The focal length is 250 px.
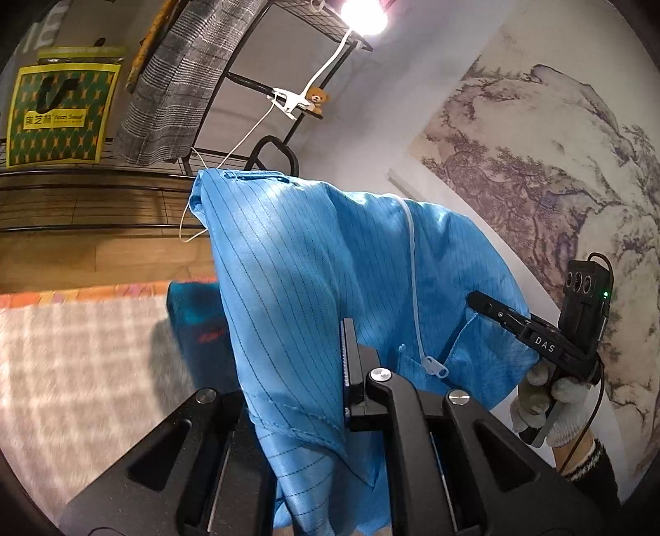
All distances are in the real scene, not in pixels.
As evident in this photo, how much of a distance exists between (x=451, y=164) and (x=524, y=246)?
399mm

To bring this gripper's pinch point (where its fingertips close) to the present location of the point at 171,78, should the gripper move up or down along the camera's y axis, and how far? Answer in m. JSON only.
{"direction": "up", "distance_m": 0.383}

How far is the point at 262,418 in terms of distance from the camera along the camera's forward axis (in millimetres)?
58

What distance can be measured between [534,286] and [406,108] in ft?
2.849

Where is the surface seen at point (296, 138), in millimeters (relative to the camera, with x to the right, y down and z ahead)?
(-192, -679, 1306)

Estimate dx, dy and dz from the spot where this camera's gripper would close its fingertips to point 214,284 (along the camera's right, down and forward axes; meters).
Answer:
(-0.134, -0.008, 0.142)

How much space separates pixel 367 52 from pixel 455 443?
1.541 m

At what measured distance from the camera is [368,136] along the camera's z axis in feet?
3.523

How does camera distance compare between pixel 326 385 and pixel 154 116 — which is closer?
pixel 326 385

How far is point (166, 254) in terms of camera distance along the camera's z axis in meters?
0.737

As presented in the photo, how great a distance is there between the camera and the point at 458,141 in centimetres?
80.2

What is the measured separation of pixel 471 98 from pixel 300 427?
1.106m

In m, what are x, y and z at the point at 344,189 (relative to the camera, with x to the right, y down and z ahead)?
(0.063, -0.341, 1.185)

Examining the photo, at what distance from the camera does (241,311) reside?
2.81 inches

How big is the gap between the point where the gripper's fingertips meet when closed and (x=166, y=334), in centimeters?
22.4

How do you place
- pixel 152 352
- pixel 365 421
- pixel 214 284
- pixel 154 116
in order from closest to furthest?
pixel 365 421
pixel 152 352
pixel 214 284
pixel 154 116

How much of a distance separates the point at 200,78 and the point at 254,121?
27.79 inches

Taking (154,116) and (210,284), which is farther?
(154,116)

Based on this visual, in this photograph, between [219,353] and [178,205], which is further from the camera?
[178,205]

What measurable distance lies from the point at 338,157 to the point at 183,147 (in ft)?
2.682

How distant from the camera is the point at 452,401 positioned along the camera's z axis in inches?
2.41

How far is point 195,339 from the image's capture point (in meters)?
0.205

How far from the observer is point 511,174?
68.4cm

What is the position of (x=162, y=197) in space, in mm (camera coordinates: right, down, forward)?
(-682, -257, 851)

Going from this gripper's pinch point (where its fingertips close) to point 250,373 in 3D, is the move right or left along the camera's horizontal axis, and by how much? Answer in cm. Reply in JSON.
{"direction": "left", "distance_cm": 2.3}

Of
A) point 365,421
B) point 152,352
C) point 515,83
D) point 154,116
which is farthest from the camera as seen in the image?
point 515,83

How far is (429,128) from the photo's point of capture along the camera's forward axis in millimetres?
874
